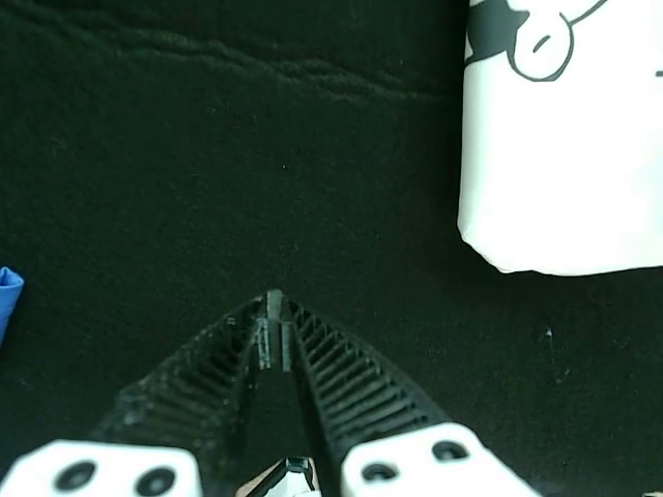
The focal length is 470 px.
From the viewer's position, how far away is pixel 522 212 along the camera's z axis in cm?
18.3

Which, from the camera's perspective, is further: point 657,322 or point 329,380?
point 657,322

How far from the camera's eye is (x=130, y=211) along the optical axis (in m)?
0.210

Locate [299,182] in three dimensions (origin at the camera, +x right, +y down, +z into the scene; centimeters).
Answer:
(-0.9, -2.6, 20.9)

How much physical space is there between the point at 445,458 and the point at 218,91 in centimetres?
16.7

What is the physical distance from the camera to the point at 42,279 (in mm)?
218

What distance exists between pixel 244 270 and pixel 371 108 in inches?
3.64

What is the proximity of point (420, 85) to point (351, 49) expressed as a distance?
0.106ft

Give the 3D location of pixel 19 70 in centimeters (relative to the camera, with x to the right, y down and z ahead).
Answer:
(-12.2, -7.0, 19.2)

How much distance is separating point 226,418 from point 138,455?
16 millimetres

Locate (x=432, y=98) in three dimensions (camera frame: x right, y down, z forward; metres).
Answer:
(0.048, -0.061, 0.200)

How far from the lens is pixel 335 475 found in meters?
0.079

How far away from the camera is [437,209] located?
21.3 cm

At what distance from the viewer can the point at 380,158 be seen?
207 mm

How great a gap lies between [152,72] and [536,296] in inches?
7.80

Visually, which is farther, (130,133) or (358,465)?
(130,133)

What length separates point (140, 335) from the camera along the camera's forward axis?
0.227 metres

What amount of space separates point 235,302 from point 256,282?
0.048ft

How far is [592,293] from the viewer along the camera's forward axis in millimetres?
223

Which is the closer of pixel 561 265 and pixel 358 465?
pixel 358 465

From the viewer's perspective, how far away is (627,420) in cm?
24.1
